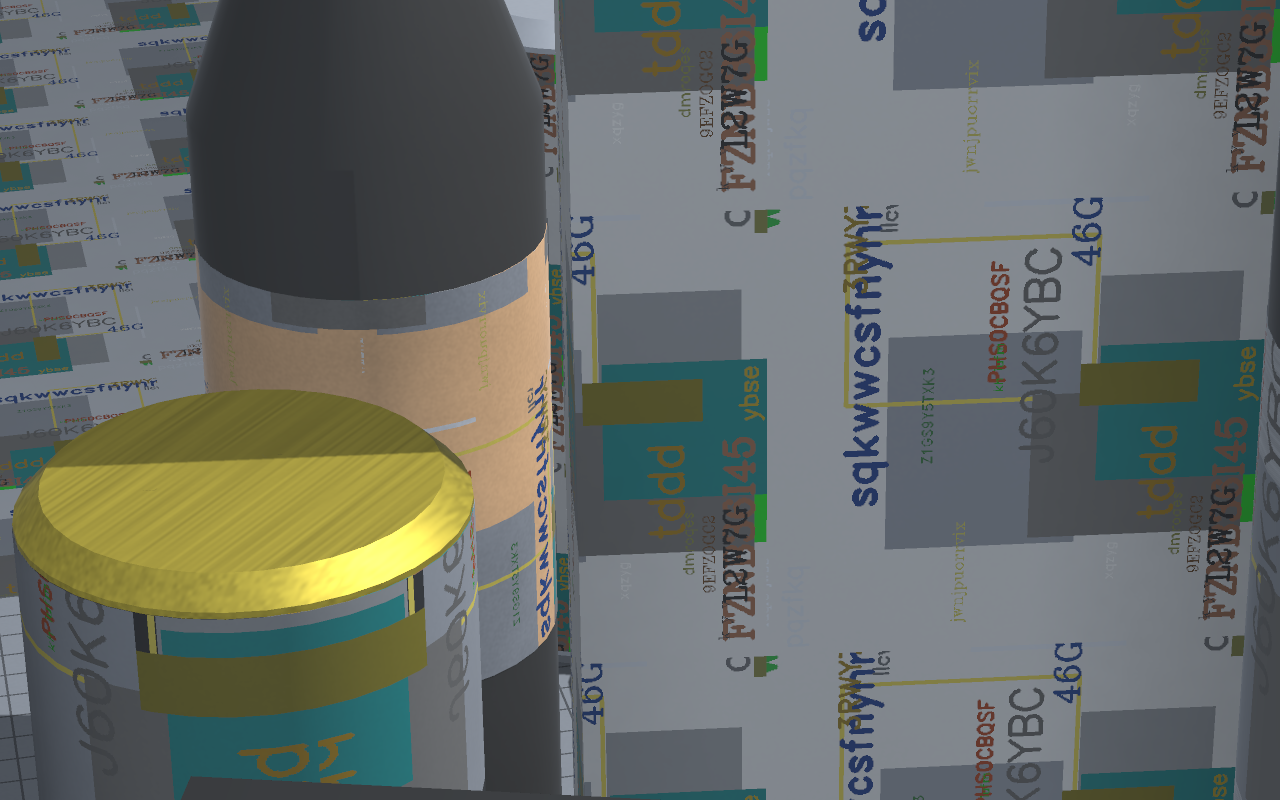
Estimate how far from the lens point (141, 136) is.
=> 3.21 m
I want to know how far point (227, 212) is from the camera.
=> 0.59 m
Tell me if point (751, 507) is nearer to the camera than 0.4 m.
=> No
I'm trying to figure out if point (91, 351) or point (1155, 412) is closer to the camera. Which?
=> Point (1155, 412)
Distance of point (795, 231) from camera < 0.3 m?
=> No
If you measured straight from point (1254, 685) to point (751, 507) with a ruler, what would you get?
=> 0.08 m
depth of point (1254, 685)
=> 0.50 m
